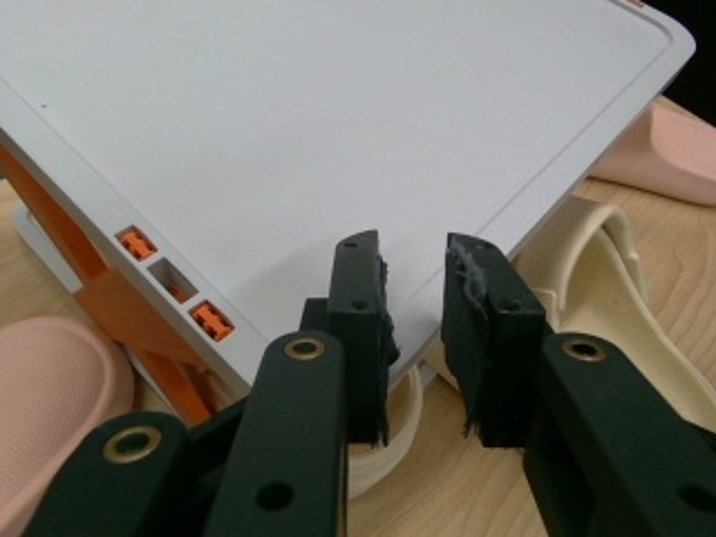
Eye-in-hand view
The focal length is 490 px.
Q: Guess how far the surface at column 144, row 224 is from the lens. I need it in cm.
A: 9.8
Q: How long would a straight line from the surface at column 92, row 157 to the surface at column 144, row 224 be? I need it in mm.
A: 24
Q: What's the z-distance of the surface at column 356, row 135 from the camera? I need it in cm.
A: 13.3
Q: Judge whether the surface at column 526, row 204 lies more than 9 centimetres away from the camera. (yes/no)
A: Yes
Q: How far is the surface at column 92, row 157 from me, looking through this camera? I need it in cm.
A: 10.7
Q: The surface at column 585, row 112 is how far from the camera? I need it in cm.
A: 16.4
